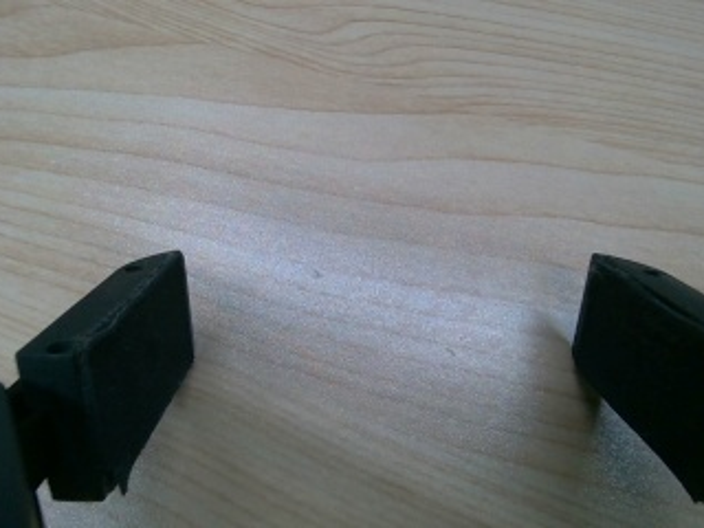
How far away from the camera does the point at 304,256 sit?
0.361 ft

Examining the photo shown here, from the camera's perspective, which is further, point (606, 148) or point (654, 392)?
point (606, 148)

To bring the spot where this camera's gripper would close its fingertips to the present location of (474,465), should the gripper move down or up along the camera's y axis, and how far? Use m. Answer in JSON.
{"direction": "down", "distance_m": 0.032}

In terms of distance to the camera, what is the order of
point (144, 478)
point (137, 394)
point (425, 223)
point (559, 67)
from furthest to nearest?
1. point (559, 67)
2. point (425, 223)
3. point (144, 478)
4. point (137, 394)

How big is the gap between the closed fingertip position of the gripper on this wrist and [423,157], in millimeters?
38

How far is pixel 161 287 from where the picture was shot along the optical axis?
76 mm

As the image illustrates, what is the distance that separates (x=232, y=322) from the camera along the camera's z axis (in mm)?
102

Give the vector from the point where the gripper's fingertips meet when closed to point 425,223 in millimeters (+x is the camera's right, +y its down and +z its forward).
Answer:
(10, -16, 2)

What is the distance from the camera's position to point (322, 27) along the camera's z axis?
0.146 m

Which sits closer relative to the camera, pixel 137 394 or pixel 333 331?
pixel 137 394

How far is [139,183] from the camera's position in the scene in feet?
0.389

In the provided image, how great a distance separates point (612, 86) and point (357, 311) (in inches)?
3.96

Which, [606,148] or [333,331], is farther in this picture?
[606,148]

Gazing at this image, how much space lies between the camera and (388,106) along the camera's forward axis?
0.432 ft

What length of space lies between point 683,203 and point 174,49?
145 millimetres

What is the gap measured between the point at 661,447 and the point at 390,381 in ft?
0.152

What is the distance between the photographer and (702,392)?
6.4 cm

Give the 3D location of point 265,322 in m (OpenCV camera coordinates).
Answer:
(-0.019, 0.013, 0.103)

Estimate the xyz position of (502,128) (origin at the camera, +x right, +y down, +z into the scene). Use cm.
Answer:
(4.0, -3.6, 12.9)

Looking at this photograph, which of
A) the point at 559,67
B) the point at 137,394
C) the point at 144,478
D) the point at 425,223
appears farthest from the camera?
the point at 559,67

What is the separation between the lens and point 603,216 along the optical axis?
0.116m

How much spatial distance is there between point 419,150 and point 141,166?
7.1 cm

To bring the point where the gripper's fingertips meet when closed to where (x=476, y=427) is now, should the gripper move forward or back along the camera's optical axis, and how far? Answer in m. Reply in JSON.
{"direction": "back", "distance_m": 0.019}

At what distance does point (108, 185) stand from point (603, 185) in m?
0.124

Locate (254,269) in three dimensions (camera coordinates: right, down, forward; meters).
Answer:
(-0.022, 0.001, 0.108)

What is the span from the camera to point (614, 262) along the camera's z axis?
0.084m

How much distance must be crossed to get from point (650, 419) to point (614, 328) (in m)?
0.015
